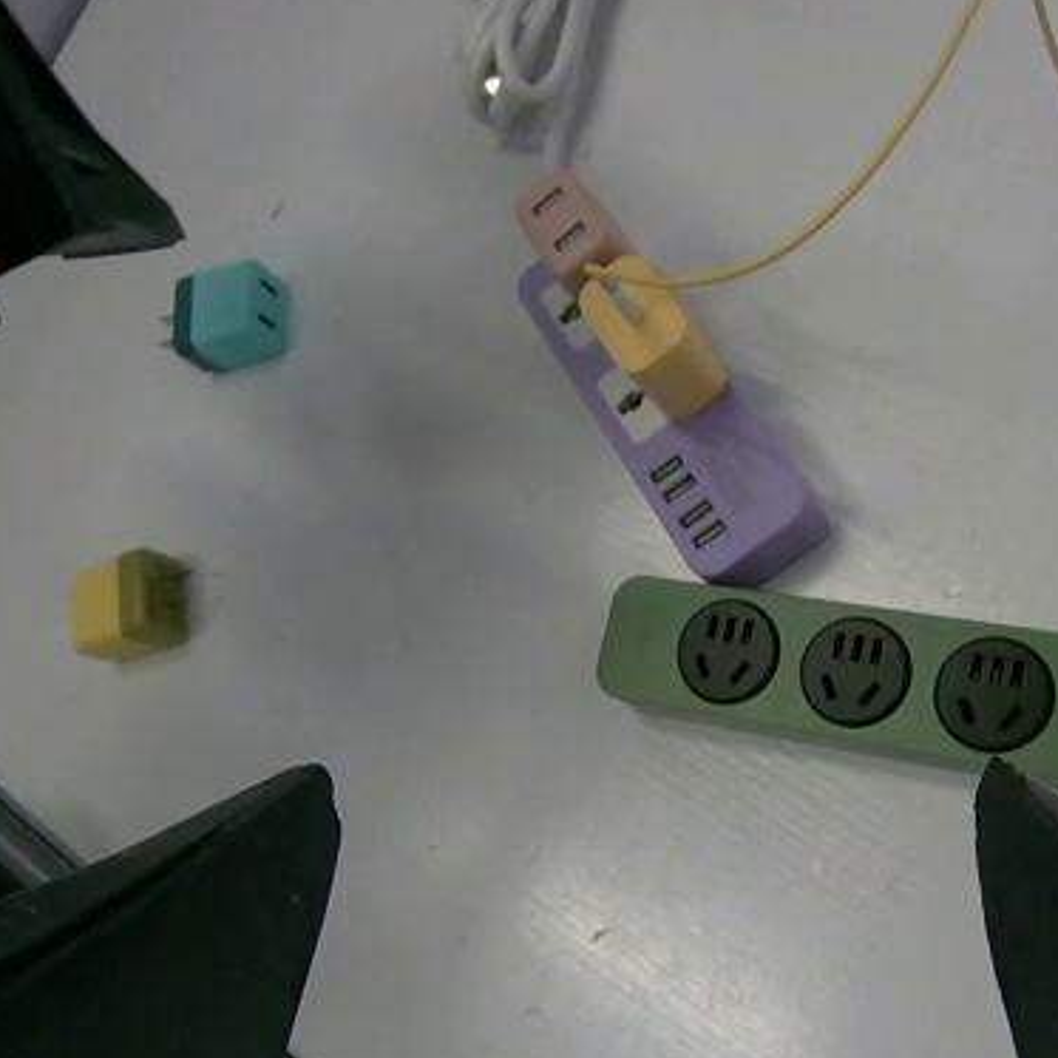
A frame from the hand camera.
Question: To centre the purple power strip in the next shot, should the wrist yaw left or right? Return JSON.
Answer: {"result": "right"}

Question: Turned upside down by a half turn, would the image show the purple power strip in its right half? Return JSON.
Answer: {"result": "no"}

